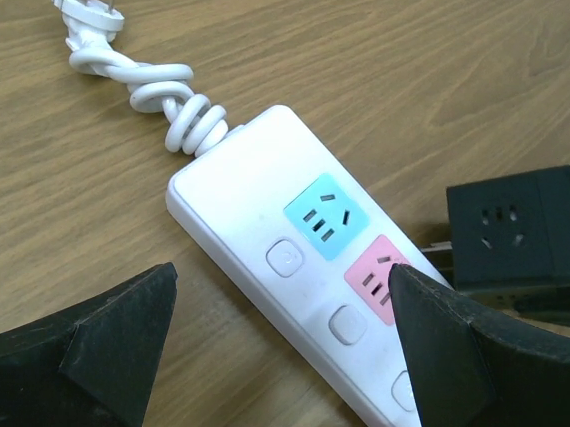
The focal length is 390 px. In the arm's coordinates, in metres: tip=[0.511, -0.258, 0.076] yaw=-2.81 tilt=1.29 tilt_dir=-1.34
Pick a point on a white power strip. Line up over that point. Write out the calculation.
White power strip: at (304, 283)
Going straight down, the gripper lands at: (266, 285)
Gap right in the picture ≈ 0.017 m
Gap up in the picture ≈ 0.001 m
Picture right, in the arm's axes = (cos(yaw), sin(yaw)) = (cos(-2.81), sin(-2.81)) = (-0.946, -0.326)
Picture up, in the arm's axes = (-sin(yaw), cos(yaw)) = (0.326, -0.946)
Move = gap right × picture right + gap up × picture up = 0.017 × (-0.946, -0.326) + 0.001 × (0.326, -0.946) = (-0.016, -0.006) m
Goal = tip + move = (0.511, -0.258) + (-0.016, -0.006) = (0.495, -0.264) m
Length of the move = √((-0.016)² + (-0.006)²) = 0.017 m
Lined up before the move (within 0.02 m)? 0.017 < 0.02, so yes
